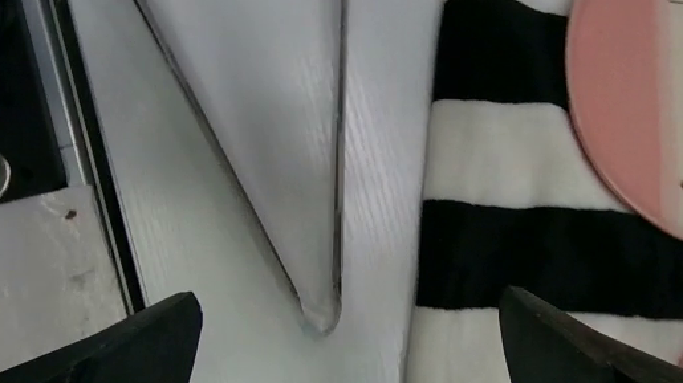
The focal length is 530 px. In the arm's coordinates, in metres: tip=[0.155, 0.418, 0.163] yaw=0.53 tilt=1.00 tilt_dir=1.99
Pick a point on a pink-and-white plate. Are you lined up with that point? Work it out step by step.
Pink-and-white plate: pixel (678, 58)
Where the gripper would land if lowered vertically: (316, 296)
Gap right in the picture ~ 0.211 m
Gap up in the picture ~ 0.137 m
Picture right, in the arm's axes = (cos(yaw), sin(yaw)) = (cos(0.53), sin(0.53)) = (0.863, 0.506)
Picture up, in the arm's axes = (-sin(yaw), cos(yaw)) = (-0.506, 0.863)
Move = gap right * picture right + gap up * picture up = 0.211 * (0.863, 0.506) + 0.137 * (-0.506, 0.863) = (0.113, 0.225) m
Goal = tip + move = (0.155, 0.418) + (0.113, 0.225) = (0.268, 0.643) m
Distance to move = sqrt(0.113**2 + 0.225**2) = 0.252 m
Lined up (within 0.02 m)? 0.252 >= 0.02, so no
